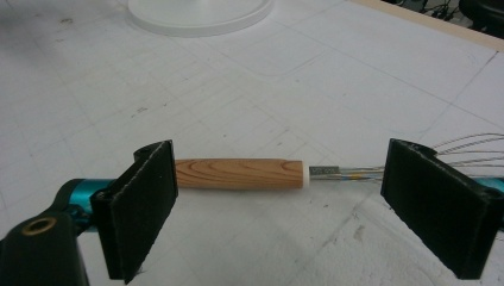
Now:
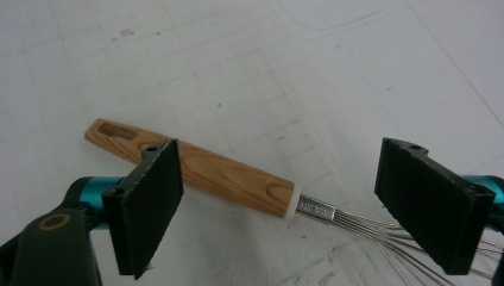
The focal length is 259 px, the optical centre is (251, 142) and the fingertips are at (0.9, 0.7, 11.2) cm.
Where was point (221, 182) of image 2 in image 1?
[245, 172]
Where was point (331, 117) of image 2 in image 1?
[311, 121]
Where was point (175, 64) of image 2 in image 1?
[183, 119]
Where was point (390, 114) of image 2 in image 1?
[353, 109]
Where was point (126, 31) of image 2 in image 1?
[141, 109]
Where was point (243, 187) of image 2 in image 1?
[264, 170]
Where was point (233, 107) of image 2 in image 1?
[236, 134]
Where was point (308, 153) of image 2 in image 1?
[304, 148]
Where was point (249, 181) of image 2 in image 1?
[266, 164]
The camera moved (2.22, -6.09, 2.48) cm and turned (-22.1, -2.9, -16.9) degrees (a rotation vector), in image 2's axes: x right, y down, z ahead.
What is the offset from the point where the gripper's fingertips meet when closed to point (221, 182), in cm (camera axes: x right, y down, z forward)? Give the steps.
Match in image 1: (245, 172)
Lens distortion: small
Without the rotation = (245, 172) rotated by (22.1, 2.9, 16.9) degrees = (264, 71)
Parallax in y = 71 - 182 = -111 px
Pixels from centre = 71 - 142 = -71 px
Depth = (focal length * move down - pixels from centre * move ahead) / parallax = (259 * (-6.09) - (-71) * 2.48) / (-111) = (-1577.31 - (-176.08)) / (-111) = -1401.23 / (-111) = 12.6 cm
Right of the camera = (x - centre x) * depth / focal length = (221 - 251) * 12.6 / 259 = -1.5 cm
Down from the camera = (y - centre y) * depth / focal length = (182 - 142) * 12.6 / 259 = 1.9 cm
Offset = (right, down, depth) - fingertips = (-1.5, 1.9, 12.6) - (0.9, 0.7, 11.2) = (-2.4, 1.2, 1.4) cm
Would closing now pinch that exact spot? maybe
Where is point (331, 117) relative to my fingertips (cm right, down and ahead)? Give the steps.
Match in image 1: (311, 121)
Lens distortion: small
Without the rotation = (311, 121) rotated by (22.1, 2.9, 16.9) degrees = (352, 36)
Parallax in y = 36 - 117 = -81 px
Pixels from centre = 36 - 142 = -106 px
Depth = (focal length * move down - pixels from centre * move ahead) / parallax = (259 * (-6.09) - (-106) * 2.48) / (-81) = (-1577.31 - (-262.88)) / (-81) = -1314.43 / (-81) = 16.2 cm
Right of the camera = (x - centre x) * depth / focal length = (331 - 251) * 16.2 / 259 = 5.0 cm
Down from the camera = (y - centre y) * depth / focal length = (117 - 142) * 16.2 / 259 = -1.6 cm
Offset = (right, down, depth) - fingertips = (5.0, -1.6, 16.2) - (0.9, 0.7, 11.2) = (4.1, -2.3, 5.0) cm
Would closing now pinch that exact spot? no
